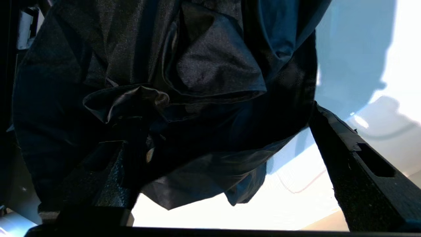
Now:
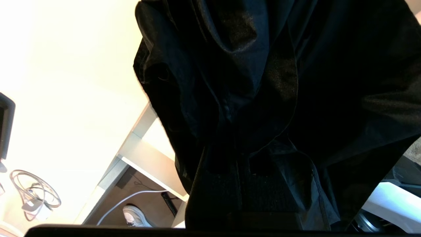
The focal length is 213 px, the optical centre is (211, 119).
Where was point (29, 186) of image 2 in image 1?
out of view
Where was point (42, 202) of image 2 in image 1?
out of view
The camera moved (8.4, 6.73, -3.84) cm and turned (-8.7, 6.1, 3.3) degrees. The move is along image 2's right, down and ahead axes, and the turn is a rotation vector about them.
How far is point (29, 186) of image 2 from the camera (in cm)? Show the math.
Match in image 1: out of view, so can't triangulate
Depth: about 48.3 cm
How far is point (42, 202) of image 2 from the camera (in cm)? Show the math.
Match in image 1: out of view, so can't triangulate
Depth: about 50.7 cm
